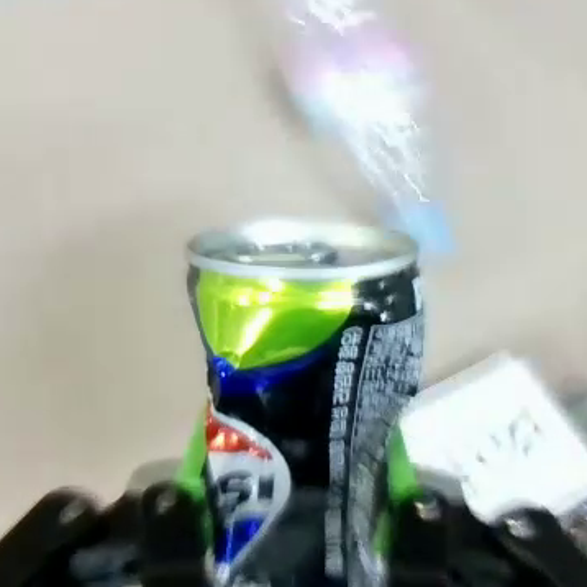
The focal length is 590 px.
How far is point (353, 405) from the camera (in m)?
0.11
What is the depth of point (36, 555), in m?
0.09
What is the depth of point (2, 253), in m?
0.30
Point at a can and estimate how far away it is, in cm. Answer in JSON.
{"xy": [309, 307], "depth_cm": 11.0}
